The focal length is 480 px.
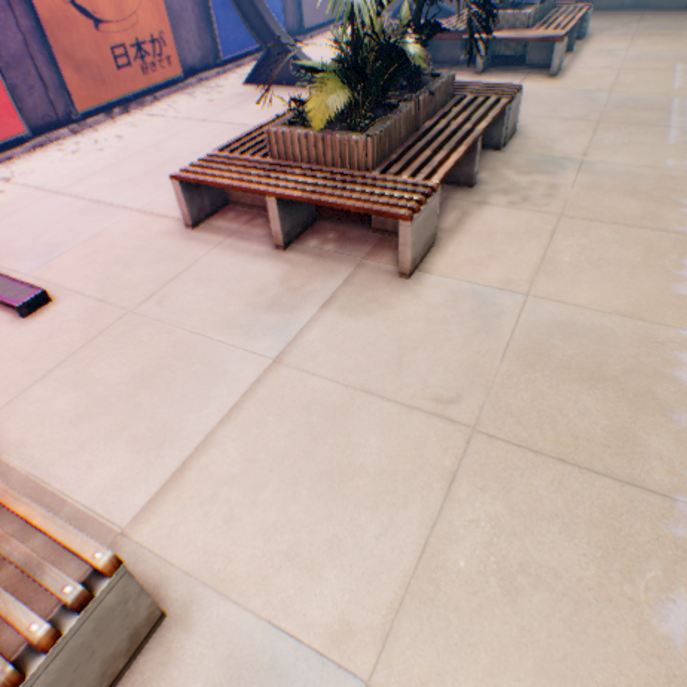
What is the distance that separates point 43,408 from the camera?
132 inches

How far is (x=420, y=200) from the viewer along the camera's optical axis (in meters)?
4.00

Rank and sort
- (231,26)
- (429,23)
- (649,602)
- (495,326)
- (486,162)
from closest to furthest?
1. (649,602)
2. (495,326)
3. (429,23)
4. (486,162)
5. (231,26)

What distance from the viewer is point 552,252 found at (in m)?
4.39

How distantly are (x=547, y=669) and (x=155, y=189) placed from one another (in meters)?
6.24

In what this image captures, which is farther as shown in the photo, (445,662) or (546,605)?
(546,605)

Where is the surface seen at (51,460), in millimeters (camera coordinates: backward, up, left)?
(-3003, -739, 1857)

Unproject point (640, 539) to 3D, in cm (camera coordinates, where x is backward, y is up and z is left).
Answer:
(-241, -98, -148)

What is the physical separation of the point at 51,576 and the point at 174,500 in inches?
36.2

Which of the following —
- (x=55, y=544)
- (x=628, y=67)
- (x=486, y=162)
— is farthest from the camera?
(x=628, y=67)

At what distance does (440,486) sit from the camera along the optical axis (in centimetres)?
269

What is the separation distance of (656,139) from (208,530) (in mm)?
7028

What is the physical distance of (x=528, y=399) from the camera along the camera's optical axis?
3120 mm

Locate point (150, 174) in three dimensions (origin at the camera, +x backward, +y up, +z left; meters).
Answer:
(-6.50, 2.33, 2.66)

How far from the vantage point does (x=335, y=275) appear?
171 inches

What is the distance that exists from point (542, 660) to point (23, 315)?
453cm

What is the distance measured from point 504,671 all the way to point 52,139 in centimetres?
929

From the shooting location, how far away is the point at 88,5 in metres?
7.72

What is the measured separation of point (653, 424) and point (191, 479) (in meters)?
2.81

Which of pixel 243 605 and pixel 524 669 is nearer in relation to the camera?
pixel 524 669

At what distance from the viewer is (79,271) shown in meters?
4.71

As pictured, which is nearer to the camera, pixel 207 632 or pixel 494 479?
pixel 207 632

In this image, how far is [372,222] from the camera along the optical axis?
480cm
